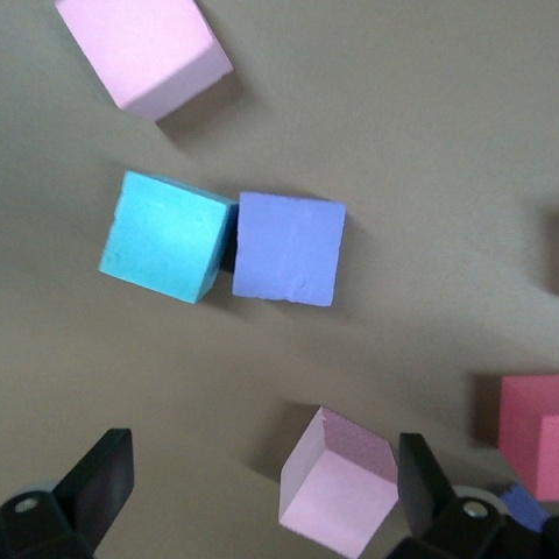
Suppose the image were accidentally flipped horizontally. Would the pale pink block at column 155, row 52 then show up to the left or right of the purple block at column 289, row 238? right
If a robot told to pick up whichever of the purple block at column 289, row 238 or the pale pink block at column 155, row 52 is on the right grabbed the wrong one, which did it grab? the pale pink block
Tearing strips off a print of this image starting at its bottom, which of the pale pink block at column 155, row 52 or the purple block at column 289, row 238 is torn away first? the purple block
